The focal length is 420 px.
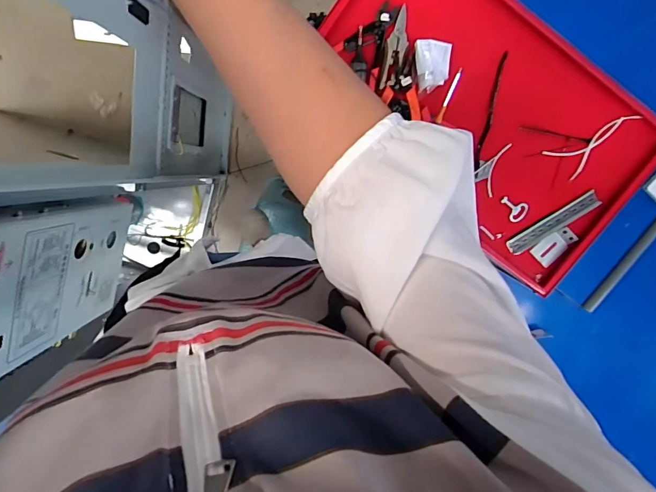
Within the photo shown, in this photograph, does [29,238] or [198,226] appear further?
[198,226]

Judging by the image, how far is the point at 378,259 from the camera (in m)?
0.232

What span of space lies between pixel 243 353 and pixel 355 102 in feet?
0.493

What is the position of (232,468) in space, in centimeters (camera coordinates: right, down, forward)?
(-4.2, 9.8, 18.4)

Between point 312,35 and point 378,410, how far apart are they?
19.7 centimetres

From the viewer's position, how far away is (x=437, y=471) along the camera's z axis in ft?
0.571

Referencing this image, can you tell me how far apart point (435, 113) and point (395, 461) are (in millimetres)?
756

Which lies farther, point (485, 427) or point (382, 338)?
point (382, 338)

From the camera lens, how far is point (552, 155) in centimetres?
83.6

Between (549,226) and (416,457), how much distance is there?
0.843 meters

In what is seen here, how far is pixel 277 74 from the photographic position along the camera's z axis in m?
0.226

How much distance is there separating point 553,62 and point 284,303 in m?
0.803

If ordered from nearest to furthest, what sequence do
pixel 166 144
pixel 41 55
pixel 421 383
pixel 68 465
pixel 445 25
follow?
1. pixel 68 465
2. pixel 421 383
3. pixel 445 25
4. pixel 166 144
5. pixel 41 55

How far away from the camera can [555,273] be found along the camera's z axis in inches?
34.41

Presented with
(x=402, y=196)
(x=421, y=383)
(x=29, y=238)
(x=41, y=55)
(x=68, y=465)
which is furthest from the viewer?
(x=41, y=55)

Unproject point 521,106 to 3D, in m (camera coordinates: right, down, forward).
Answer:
(0.387, -0.279, 0.826)

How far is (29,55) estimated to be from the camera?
1633 millimetres

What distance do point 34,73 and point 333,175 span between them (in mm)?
1925

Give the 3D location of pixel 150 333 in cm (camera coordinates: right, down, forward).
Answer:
(-9.6, 4.8, 22.9)

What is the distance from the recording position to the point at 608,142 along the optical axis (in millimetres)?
799

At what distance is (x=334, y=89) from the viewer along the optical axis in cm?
23.3

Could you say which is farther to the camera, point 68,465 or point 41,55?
point 41,55

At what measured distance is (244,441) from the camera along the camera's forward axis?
0.195m
